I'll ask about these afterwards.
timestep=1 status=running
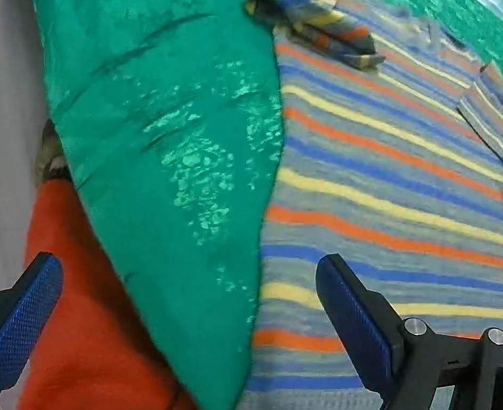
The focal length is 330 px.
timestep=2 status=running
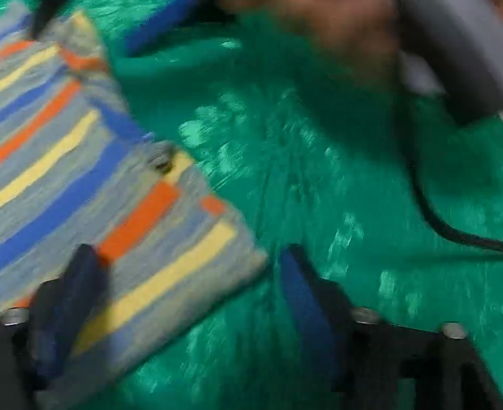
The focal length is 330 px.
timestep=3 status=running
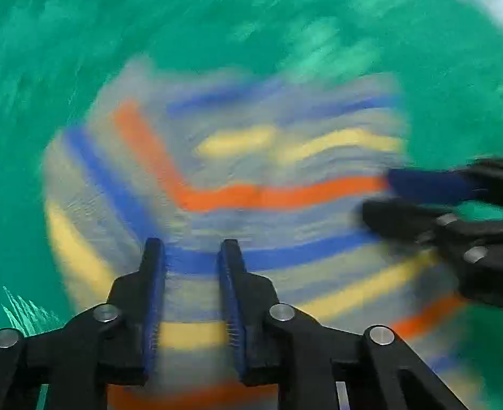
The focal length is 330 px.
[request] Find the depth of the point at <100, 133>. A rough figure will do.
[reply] ~16 centimeters.
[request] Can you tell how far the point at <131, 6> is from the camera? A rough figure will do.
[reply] ~22 centimeters.
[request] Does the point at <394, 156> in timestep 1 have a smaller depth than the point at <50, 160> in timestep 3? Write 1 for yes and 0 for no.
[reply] 0
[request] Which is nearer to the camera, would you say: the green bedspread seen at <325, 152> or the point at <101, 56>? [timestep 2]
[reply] The green bedspread seen at <325, 152>.
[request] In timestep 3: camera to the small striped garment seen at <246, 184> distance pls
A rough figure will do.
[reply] ~16 centimeters.
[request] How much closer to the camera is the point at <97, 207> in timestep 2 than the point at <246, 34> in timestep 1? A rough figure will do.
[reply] 16 centimeters.
